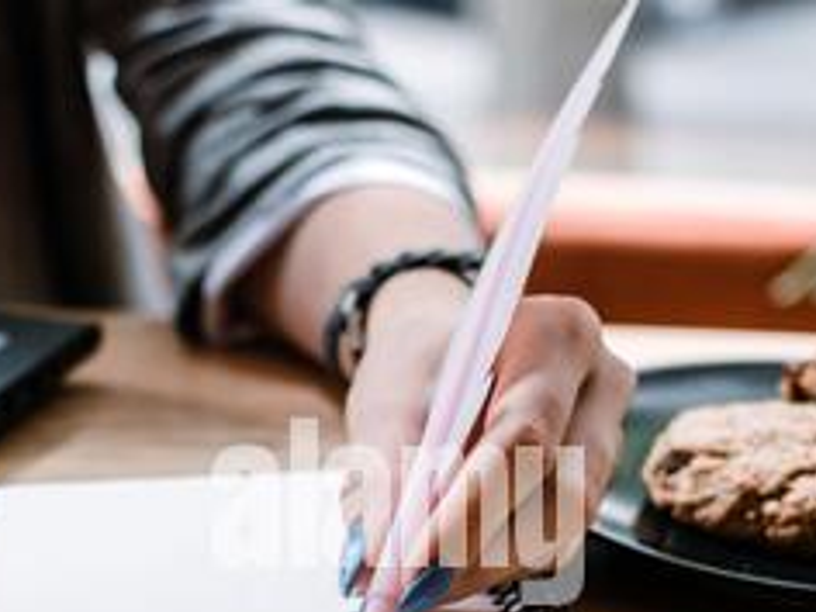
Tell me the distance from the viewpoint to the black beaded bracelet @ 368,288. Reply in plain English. Approximately 84.6 cm.
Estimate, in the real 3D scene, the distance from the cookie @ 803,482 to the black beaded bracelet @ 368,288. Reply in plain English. 17.2 cm
